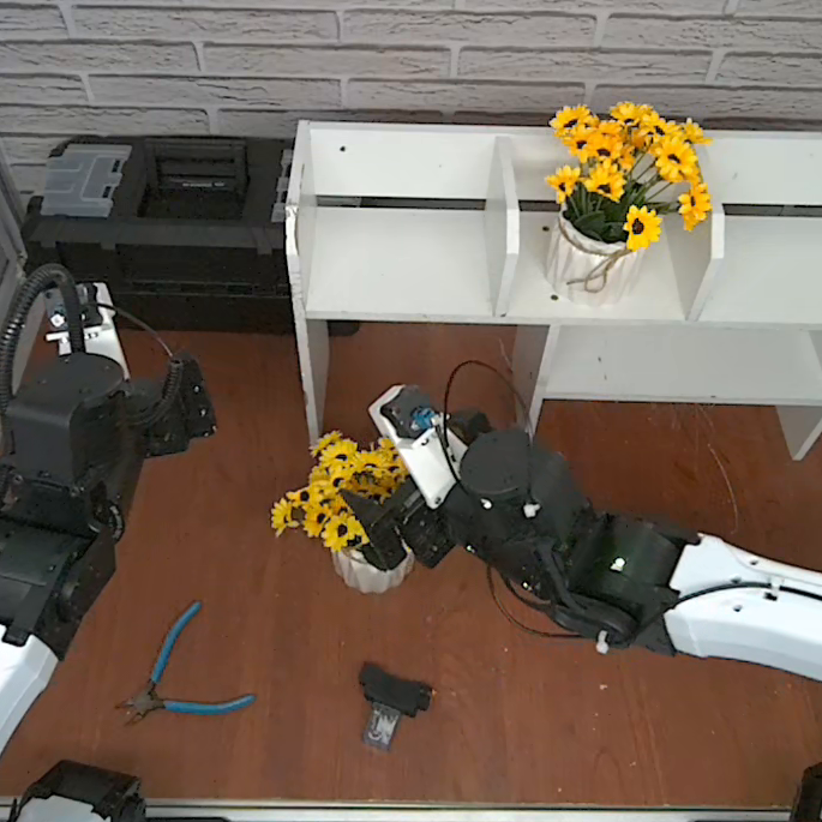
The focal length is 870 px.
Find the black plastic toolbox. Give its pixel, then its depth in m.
(172, 233), 1.010 m
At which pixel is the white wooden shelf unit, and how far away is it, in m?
(808, 245), 0.902 m
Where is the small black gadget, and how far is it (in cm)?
(390, 701), 83.5 cm
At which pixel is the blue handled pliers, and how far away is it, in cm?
(150, 702), 84.0 cm
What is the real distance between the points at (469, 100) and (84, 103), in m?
0.492
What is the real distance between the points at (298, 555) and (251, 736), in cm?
18.7
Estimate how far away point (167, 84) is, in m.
1.089
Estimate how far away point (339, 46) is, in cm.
104.4
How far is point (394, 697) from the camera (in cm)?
84.1
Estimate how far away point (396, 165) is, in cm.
86.6
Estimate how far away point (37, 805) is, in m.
0.638
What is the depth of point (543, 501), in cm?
53.8
